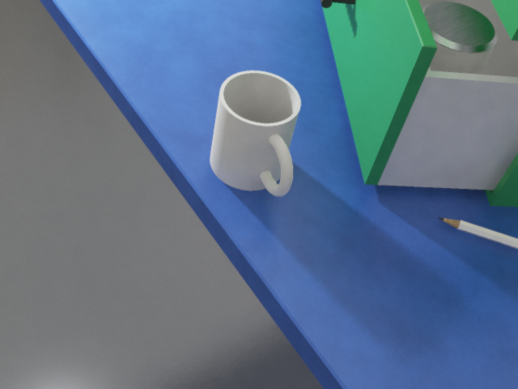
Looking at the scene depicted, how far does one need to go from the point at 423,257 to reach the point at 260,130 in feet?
0.59

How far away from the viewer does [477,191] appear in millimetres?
645

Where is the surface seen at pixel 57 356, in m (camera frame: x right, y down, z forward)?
(-0.363, 0.292, 1.215)

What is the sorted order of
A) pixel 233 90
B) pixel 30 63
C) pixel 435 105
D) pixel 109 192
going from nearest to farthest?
pixel 435 105
pixel 233 90
pixel 109 192
pixel 30 63

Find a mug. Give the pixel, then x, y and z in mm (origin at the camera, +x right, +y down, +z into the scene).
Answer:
(252, 142), at (-6, -43, 555)

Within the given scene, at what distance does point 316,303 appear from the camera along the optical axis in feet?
1.75

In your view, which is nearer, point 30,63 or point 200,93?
point 200,93

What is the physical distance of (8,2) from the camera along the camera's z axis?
1850 mm

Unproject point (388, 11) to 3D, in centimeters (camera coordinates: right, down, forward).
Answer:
(10.9, -15.5, 57.3)

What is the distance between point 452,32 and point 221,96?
21.5cm

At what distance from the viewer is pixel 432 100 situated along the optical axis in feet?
1.79

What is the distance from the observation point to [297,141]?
0.65 m

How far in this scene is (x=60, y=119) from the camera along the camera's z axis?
1596 millimetres

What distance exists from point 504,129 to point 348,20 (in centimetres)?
20.2

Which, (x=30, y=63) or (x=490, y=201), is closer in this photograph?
(x=490, y=201)

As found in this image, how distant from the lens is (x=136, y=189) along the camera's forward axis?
4.906ft

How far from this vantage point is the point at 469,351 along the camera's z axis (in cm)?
52.8

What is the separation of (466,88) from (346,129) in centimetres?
15.8
